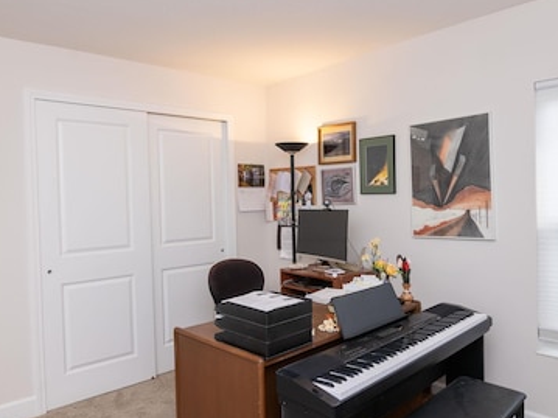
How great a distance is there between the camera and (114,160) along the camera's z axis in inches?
131

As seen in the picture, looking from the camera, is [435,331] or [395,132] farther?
[395,132]

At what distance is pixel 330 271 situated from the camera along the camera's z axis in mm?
3043

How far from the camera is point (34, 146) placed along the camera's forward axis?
2.99 m

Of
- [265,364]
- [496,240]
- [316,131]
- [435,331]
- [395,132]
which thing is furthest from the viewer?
[316,131]

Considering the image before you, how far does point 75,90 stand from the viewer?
316 cm

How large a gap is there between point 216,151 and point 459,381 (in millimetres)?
2666

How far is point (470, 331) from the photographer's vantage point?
2.07 meters

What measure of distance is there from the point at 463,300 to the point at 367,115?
1.45 meters

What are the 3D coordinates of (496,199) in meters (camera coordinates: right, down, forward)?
(1.28, -0.05, 2.46)

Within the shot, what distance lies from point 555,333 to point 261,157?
271 cm

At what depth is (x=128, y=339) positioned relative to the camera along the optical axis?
133 inches

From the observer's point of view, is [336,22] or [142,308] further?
[142,308]

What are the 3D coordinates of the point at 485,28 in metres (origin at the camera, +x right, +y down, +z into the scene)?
(1.22, -1.06, 2.49)

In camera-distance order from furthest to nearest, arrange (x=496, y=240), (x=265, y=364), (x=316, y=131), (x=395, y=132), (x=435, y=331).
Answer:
(x=316, y=131)
(x=395, y=132)
(x=496, y=240)
(x=435, y=331)
(x=265, y=364)

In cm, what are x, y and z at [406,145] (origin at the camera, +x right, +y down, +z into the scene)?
(88, -43, 291)

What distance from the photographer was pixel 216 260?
12.7 ft

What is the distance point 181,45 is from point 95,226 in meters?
1.41

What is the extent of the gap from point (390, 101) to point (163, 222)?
1986 mm

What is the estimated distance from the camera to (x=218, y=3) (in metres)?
2.38

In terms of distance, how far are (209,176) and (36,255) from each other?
141 centimetres

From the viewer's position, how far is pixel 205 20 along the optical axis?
8.55 ft
